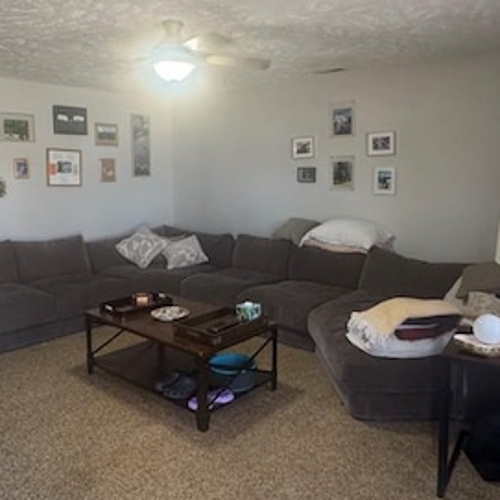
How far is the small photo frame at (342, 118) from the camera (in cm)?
464.5
